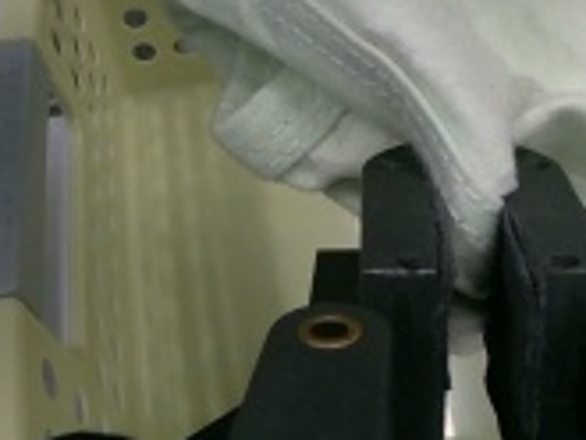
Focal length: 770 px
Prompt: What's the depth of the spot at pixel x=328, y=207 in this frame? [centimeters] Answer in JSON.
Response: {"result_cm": 27.0}

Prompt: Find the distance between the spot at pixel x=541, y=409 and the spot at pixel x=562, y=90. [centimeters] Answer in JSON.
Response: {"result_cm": 4.0}

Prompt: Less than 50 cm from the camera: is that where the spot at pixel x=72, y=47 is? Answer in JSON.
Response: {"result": true}

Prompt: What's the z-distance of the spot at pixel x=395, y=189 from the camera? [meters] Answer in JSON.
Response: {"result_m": 0.089}

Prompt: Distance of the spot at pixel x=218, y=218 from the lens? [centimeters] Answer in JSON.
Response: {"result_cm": 27.0}

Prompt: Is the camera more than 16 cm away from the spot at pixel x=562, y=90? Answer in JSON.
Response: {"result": false}

